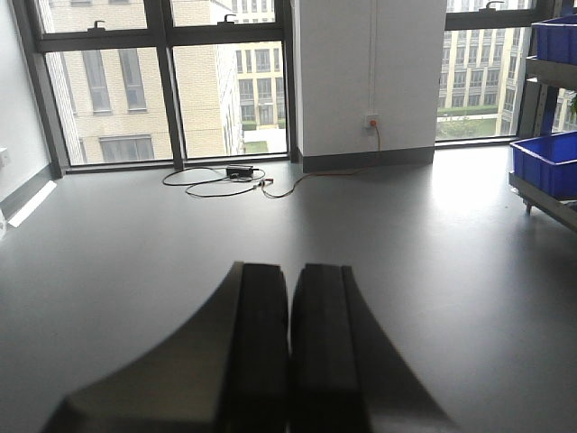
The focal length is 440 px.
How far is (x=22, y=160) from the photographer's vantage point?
2711 millimetres

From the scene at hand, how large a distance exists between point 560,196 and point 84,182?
2.736 m

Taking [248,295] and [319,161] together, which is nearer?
[248,295]

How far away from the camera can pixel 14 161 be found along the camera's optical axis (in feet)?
8.624

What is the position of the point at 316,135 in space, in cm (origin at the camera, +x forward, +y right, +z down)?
(285.5, 22.9, -39.0)

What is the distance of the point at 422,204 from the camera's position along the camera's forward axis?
93.34 inches

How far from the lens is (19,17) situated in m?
2.791

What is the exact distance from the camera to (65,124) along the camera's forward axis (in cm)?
314.3

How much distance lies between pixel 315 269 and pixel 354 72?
9.014 feet

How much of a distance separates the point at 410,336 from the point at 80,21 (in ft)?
9.192

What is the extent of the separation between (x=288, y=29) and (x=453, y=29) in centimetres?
109.8

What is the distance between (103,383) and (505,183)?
2802mm

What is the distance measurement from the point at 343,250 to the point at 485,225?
0.706 metres

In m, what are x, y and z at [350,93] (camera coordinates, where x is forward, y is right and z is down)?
(2.772, 0.430, -0.642)

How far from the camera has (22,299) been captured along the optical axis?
1756 mm

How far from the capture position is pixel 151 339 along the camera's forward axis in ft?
4.900

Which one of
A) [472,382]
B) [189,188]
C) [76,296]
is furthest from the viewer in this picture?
[189,188]

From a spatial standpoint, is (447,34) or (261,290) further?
(447,34)

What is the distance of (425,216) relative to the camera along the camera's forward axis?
88.19 inches

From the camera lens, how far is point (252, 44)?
2.998 meters

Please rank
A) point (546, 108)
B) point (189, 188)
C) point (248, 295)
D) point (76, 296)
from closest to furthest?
point (248, 295) → point (76, 296) → point (546, 108) → point (189, 188)

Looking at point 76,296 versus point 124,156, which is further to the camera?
point 124,156

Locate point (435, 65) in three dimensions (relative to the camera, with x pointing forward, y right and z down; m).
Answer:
(2.745, 0.944, -0.805)
